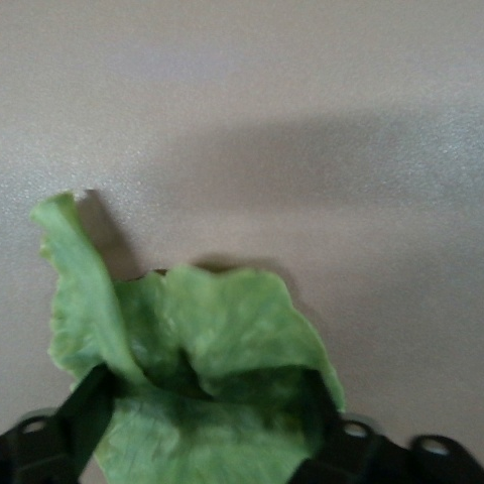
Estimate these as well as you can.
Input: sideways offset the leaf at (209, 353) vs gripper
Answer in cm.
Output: 0.3 cm to the right.
